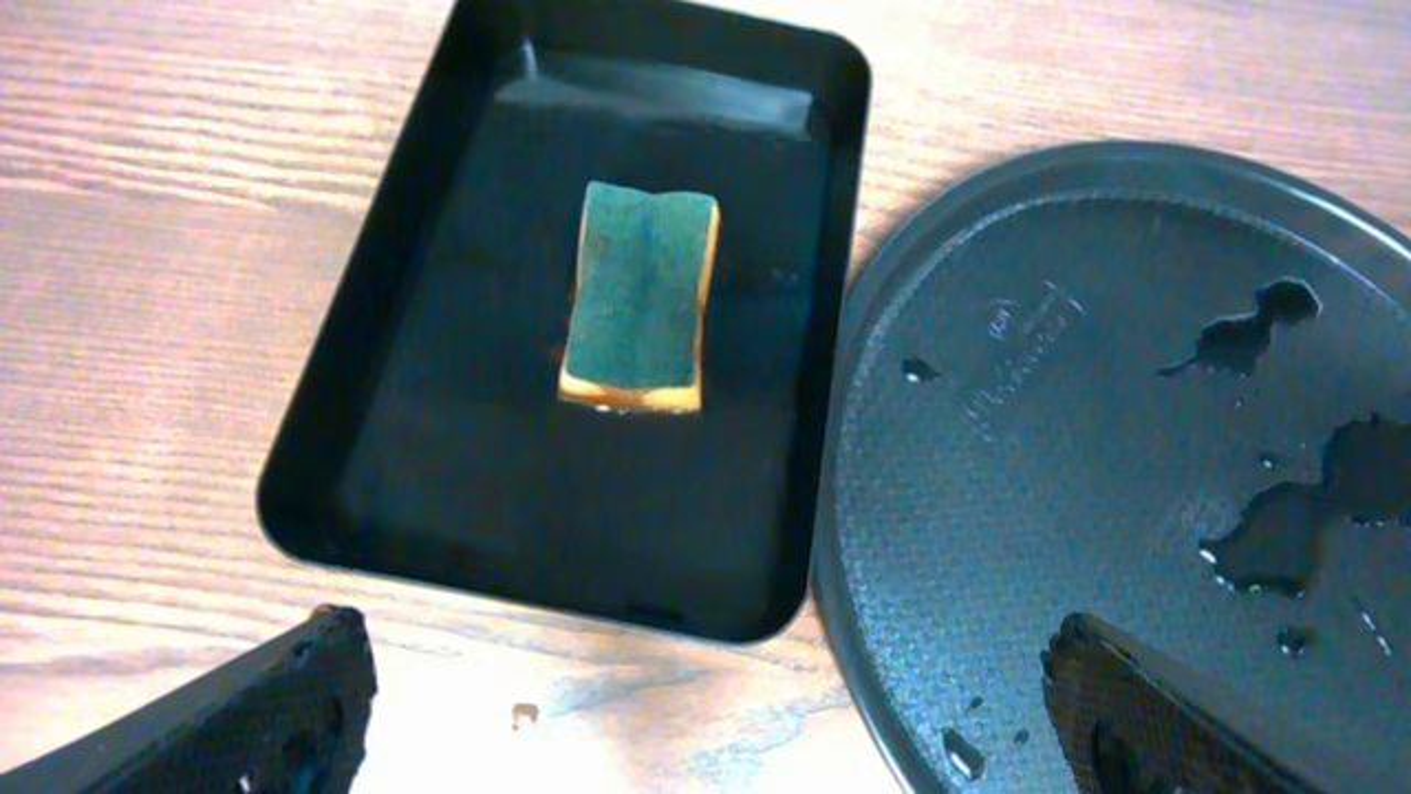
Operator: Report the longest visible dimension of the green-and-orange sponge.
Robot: About 9.2 centimetres
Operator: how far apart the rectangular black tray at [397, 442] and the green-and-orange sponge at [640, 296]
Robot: About 11.3 centimetres
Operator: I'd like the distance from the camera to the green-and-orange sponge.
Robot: About 28.5 centimetres
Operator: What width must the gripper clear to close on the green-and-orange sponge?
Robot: About 5.2 centimetres
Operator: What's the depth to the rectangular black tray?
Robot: About 28.5 centimetres
